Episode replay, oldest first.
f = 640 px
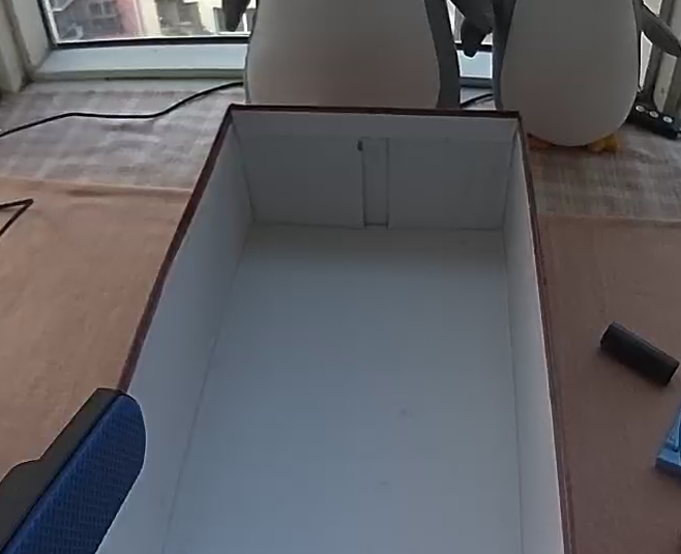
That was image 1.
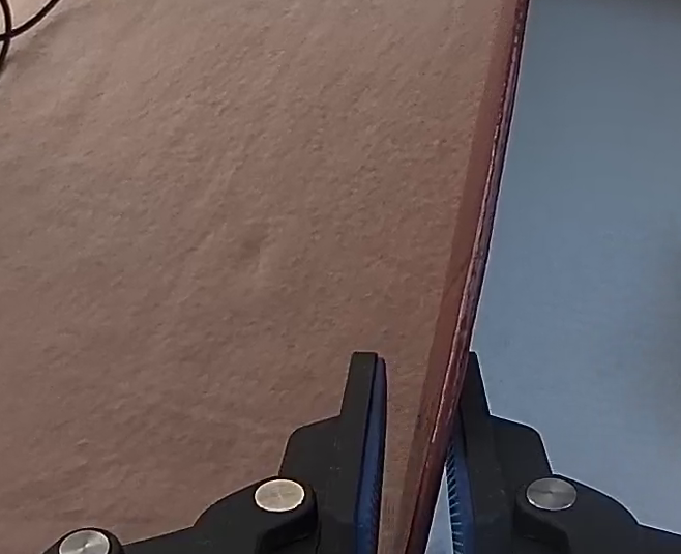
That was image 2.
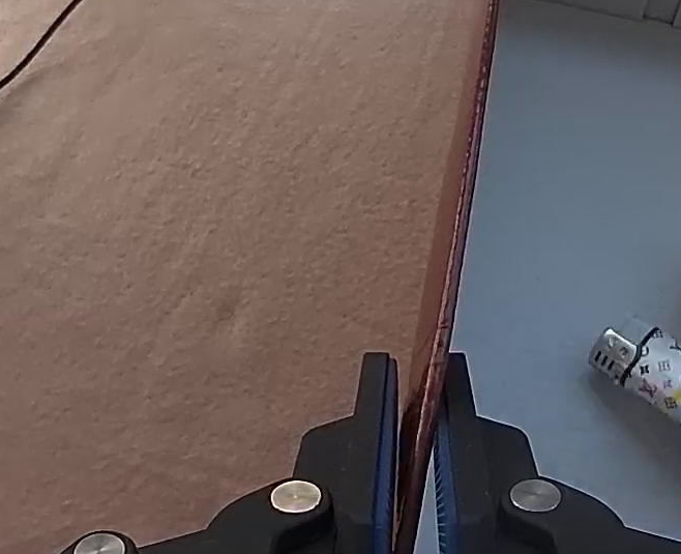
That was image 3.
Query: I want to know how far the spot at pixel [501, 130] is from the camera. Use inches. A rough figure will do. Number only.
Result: 10
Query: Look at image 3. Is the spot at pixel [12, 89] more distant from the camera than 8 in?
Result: Yep
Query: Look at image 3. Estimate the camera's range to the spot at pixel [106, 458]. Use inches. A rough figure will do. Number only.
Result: 8
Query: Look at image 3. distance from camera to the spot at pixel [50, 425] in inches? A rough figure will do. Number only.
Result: 8
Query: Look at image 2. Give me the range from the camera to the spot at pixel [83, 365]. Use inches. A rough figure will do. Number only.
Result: 8
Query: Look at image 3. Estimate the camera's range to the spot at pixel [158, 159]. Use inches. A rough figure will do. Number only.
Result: 10
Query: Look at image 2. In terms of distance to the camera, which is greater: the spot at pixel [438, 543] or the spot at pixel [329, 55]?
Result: spot at pixel [329, 55]
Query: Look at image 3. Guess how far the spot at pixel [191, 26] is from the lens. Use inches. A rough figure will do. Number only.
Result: 12
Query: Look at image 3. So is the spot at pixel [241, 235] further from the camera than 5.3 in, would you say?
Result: Yep
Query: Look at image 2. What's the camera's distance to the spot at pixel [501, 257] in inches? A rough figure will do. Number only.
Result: 8
